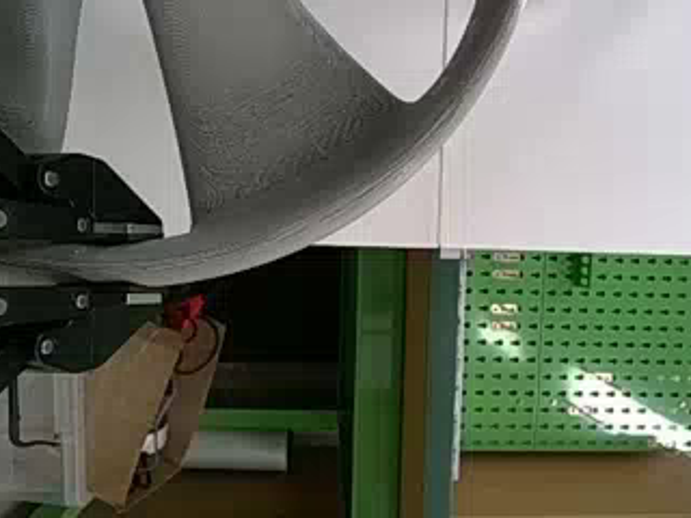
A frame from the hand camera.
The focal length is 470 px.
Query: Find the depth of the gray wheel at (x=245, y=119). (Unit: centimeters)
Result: 16.0
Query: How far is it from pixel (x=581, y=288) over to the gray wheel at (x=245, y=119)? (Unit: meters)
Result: 1.400
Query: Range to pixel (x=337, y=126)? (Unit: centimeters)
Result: 16.3
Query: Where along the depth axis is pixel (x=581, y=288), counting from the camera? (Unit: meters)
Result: 1.350
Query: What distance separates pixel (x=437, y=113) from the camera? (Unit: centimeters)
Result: 14.7
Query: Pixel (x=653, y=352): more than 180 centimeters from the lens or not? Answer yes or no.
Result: No
